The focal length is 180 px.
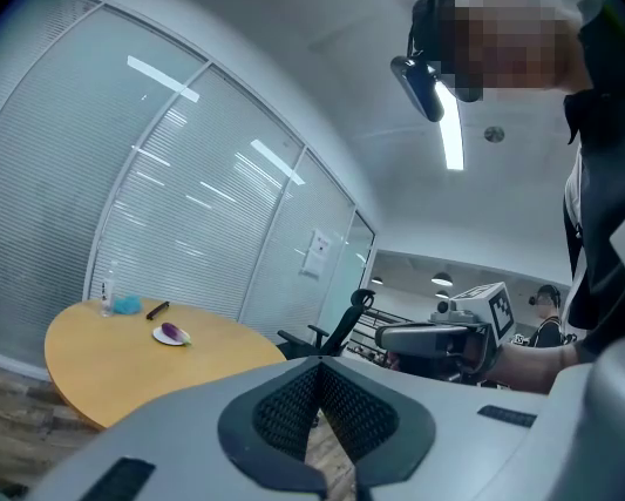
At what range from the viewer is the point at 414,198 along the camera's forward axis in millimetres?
3060

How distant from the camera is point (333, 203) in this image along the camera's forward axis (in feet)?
7.035

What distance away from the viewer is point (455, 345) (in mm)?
146

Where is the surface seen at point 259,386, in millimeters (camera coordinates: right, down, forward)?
(-26, 65, 69)

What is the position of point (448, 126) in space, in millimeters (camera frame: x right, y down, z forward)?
(1259, -1213, 1256)

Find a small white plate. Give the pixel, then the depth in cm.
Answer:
(167, 338), 55.9 cm

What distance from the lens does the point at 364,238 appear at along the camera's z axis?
9.555 ft

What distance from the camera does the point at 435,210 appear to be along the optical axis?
2.741 m

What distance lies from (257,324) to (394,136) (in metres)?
2.943

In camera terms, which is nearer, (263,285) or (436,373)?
(436,373)

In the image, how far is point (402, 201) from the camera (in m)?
3.182

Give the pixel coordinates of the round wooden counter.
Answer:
(107, 366)

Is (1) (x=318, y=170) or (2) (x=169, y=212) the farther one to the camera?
(1) (x=318, y=170)

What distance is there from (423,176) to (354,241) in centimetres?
168.0

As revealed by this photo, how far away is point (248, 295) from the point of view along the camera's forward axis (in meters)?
1.418

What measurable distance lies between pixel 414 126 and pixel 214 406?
274.9 cm

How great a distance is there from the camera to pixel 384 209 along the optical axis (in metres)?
3.237

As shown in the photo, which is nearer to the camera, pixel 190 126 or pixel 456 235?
pixel 190 126

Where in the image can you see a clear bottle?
(104, 291)

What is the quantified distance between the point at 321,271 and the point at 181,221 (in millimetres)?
1546
